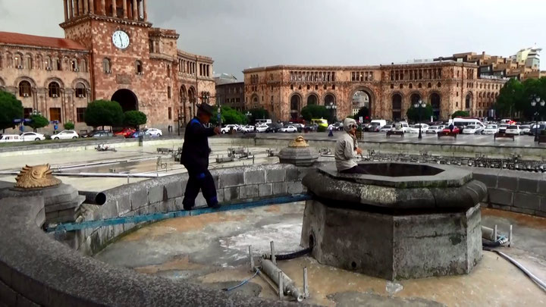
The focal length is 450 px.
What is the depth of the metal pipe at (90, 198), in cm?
604.3
